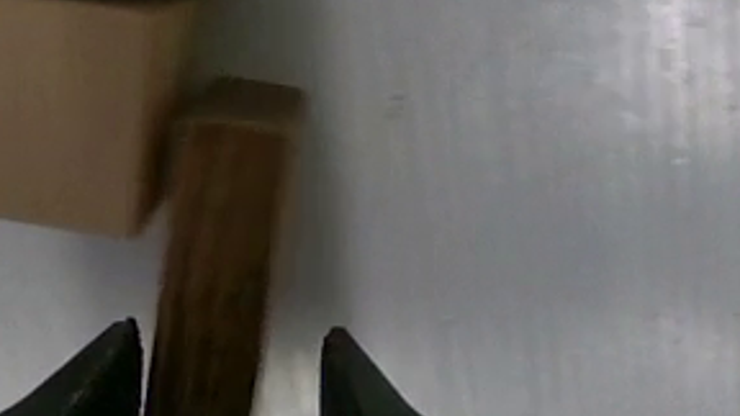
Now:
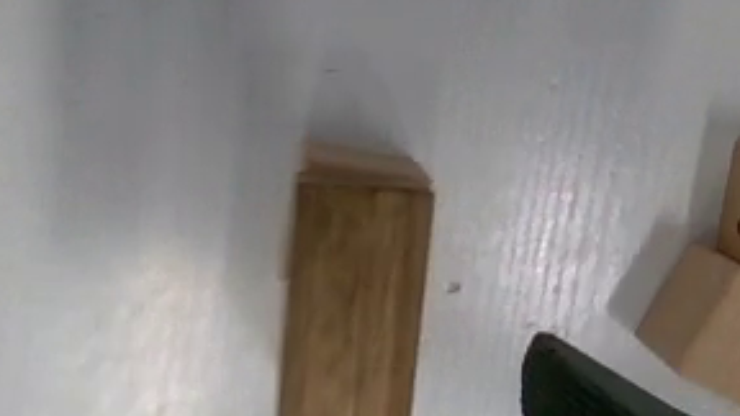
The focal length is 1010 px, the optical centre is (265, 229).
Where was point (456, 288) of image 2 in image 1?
out of view
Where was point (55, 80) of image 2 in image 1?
out of view
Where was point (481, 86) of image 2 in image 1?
out of view
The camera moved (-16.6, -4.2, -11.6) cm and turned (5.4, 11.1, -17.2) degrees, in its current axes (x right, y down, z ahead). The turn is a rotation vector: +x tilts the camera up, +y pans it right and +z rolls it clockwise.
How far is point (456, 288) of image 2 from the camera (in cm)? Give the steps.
Same point in image 1: out of view, so can't triangulate
Depth by eye ~ 26.3 cm
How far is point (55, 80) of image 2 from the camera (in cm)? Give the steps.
Same point in image 1: out of view, so can't triangulate
Depth by eye ~ 25.3 cm
